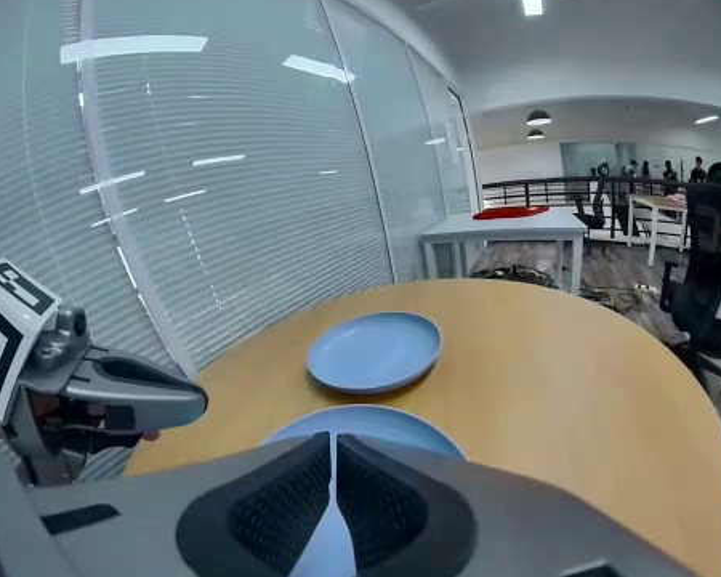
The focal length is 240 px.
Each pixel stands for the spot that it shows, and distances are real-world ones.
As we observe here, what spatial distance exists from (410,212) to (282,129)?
103.4cm

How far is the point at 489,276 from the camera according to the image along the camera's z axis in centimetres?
259.7

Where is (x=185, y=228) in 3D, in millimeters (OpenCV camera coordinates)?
(-484, -179, 572)

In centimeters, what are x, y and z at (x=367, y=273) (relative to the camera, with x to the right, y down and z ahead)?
(3.8, -8.0, 126.8)

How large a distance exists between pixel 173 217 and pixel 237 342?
1.398ft

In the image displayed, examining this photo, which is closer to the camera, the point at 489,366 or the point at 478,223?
the point at 489,366

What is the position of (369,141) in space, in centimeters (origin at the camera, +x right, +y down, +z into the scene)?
(6.1, -80.4, 124.6)

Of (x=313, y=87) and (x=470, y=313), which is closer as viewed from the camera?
(x=470, y=313)

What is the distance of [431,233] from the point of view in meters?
1.643

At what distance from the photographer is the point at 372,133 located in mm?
1270

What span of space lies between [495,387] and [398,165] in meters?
1.500

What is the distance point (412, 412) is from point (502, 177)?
24.621 ft

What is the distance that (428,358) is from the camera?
40.7cm

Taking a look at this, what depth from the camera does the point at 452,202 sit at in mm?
2460

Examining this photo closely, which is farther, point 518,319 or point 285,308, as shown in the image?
point 285,308

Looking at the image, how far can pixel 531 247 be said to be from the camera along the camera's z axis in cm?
358.3

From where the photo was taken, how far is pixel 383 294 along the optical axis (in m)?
0.767

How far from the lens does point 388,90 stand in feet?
4.705

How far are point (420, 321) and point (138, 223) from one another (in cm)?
73.0

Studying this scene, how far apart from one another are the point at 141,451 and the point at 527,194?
504.4cm

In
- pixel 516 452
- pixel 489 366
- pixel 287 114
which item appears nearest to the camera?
pixel 516 452

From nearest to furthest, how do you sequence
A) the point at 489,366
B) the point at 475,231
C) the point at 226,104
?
the point at 489,366, the point at 226,104, the point at 475,231

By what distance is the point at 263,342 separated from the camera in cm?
64.0
